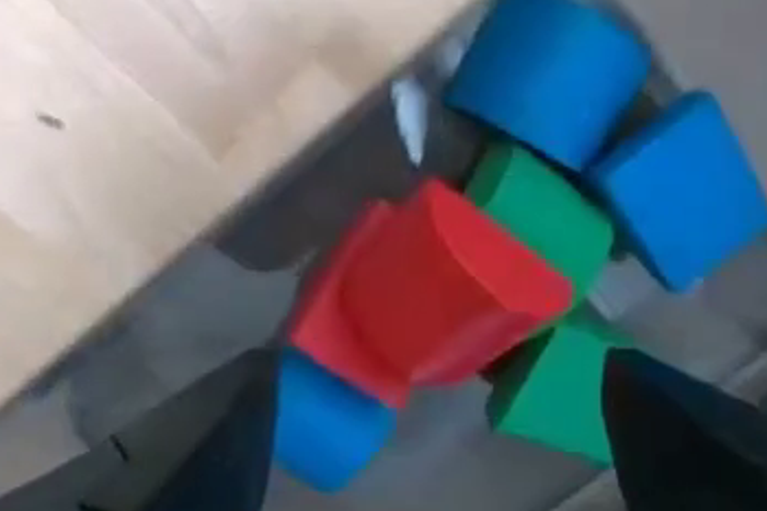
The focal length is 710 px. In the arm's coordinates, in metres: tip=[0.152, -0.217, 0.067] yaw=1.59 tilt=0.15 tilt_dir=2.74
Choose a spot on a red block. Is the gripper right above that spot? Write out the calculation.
Red block: at (450, 290)
Spot straight below the gripper: (423, 324)
Offset right in the picture ≈ 0.004 m
Offset up in the picture ≈ 0.007 m
Picture right, in the arm's axes = (cos(yaw), sin(yaw)) = (cos(1.59), sin(1.59)) = (-0.019, 1.000)
Picture up, in the arm's axes = (-sin(yaw), cos(yaw)) = (-1.000, -0.019)
Move = offset right · picture right + offset up · picture up = 0.004 · (-0.019, 1.000) + 0.007 · (-1.000, -0.019) = (-0.007, 0.004) m
New position = tip + move = (0.152, -0.217) + (-0.007, 0.004) = (0.145, -0.213) m
Length of the move = √((-0.007)² + 0.004²) = 0.008 m
Lined up (within 0.02 m)? 0.008 < 0.02, so yes
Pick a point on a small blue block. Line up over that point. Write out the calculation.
Small blue block: at (673, 183)
Spot straight below the gripper: (423, 324)
Offset right in the picture ≈ 0.057 m
Offset up in the picture ≈ 0.024 m
Picture right, in the arm's axes = (cos(yaw), sin(yaw)) = (cos(1.59), sin(1.59)) = (-0.019, 1.000)
Picture up, in the arm's axes = (-sin(yaw), cos(yaw)) = (-1.000, -0.019)
Move = offset right · picture right + offset up · picture up = 0.057 · (-0.019, 1.000) + 0.024 · (-1.000, -0.019) = (-0.025, 0.057) m
New position = tip + move = (0.152, -0.217) + (-0.025, 0.057) = (0.127, -0.160) m
Length of the move = √((-0.025)² + 0.057²) = 0.062 m
Lined up already (within 0.02 m)? 0.062 ≥ 0.02, so no
